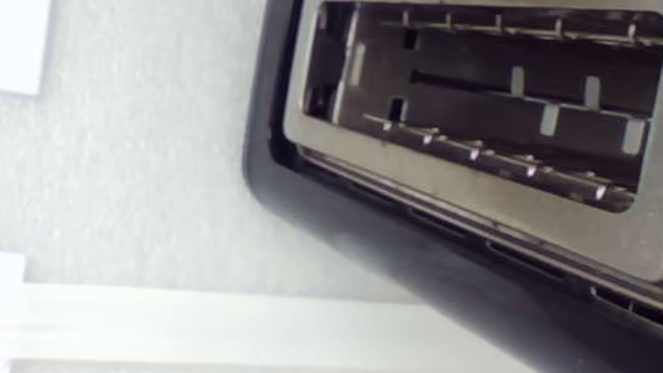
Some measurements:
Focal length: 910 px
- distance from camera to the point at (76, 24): 45.8 centimeters
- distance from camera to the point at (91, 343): 44.1 centimeters
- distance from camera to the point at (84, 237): 44.8 centimeters
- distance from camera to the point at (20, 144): 43.9 centimeters
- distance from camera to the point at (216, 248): 47.7 centimeters
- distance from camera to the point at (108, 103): 46.0 centimeters
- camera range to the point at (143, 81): 47.0 centimeters
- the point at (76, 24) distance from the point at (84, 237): 11.0 centimeters
